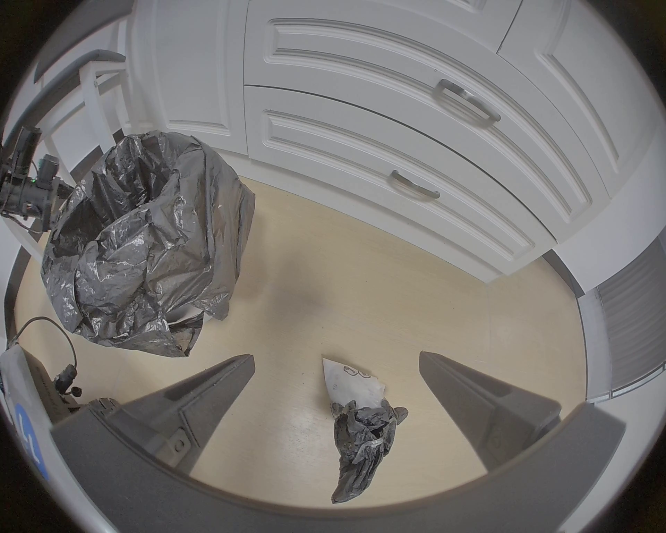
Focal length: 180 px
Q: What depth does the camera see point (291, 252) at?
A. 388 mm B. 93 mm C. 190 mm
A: A
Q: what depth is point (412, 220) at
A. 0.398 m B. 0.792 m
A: A
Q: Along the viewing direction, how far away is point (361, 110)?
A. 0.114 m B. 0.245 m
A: B
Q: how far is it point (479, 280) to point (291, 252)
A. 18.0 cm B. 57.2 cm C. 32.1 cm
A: B
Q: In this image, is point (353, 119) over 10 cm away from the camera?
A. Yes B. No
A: A
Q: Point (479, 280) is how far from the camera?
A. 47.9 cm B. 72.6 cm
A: A
